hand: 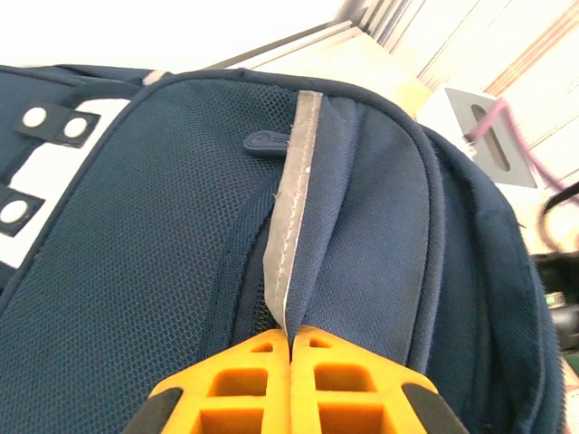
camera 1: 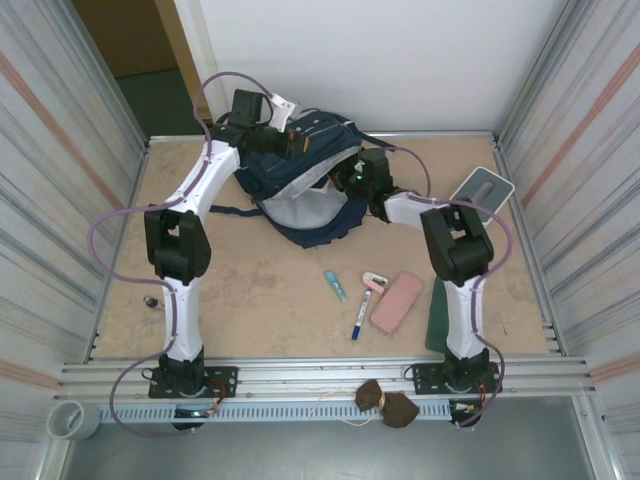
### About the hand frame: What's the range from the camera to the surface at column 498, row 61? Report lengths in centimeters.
56.6 centimetres.

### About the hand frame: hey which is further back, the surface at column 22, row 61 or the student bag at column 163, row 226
The surface at column 22, row 61.

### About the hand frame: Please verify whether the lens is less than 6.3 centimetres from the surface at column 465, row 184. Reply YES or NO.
NO.

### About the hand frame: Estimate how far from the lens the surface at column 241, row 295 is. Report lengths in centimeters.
11.0 centimetres.

